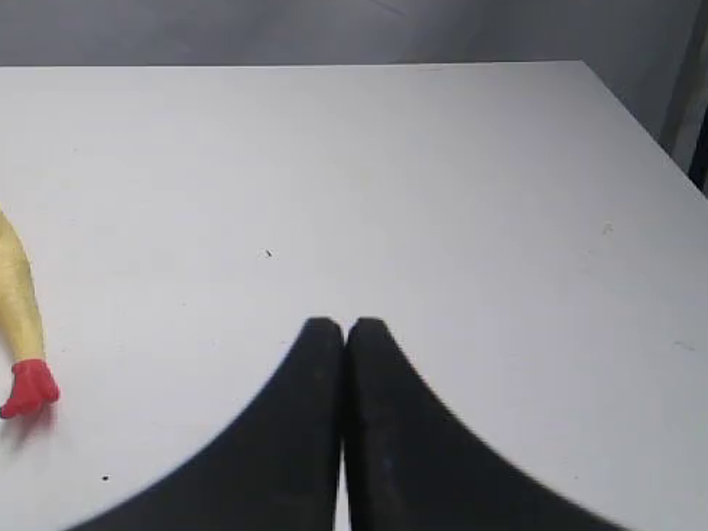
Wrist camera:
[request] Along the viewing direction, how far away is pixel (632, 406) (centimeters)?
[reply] Approximately 35.3 centimeters.
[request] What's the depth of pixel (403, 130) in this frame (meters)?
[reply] Approximately 0.556 meters.
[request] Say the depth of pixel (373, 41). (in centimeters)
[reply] Approximately 78.3 centimeters.
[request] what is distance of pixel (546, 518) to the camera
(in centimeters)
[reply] Approximately 6.3 centimeters.
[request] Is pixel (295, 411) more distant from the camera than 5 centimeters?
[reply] Yep.
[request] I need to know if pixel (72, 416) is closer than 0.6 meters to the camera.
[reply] Yep.
